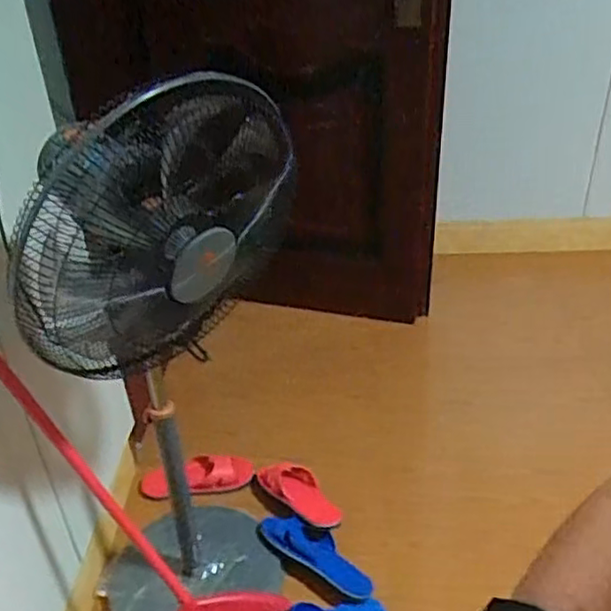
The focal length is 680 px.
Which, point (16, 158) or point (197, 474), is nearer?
point (16, 158)

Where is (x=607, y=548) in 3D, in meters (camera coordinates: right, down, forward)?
(0.124, 0.099, 0.279)

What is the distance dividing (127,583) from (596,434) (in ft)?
3.96

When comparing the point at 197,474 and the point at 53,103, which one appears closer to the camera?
the point at 53,103

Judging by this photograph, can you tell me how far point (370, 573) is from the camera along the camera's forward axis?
135.3 cm

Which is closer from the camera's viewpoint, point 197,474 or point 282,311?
point 197,474

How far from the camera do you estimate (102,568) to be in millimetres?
1371

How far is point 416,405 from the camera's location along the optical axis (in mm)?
1764

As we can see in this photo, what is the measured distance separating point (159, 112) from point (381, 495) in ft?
3.58

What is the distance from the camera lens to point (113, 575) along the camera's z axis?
1398mm

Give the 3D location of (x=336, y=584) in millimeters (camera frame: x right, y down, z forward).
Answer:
(62, 551, 1331)

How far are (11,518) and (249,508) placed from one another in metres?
0.55

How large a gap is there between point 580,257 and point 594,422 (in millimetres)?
715

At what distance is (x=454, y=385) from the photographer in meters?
1.81

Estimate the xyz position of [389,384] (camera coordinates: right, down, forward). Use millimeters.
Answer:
(224, 213, 1818)

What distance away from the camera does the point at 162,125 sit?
71.5 centimetres

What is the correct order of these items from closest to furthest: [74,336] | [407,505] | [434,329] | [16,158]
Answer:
[74,336] < [16,158] < [407,505] < [434,329]

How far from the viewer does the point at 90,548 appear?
131.6 centimetres

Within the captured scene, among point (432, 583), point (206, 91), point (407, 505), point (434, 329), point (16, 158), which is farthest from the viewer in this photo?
point (434, 329)

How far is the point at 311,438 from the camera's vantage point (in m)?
1.71

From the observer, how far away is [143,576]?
1.34 m

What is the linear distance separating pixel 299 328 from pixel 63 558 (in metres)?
0.95

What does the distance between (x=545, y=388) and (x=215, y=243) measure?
4.538ft
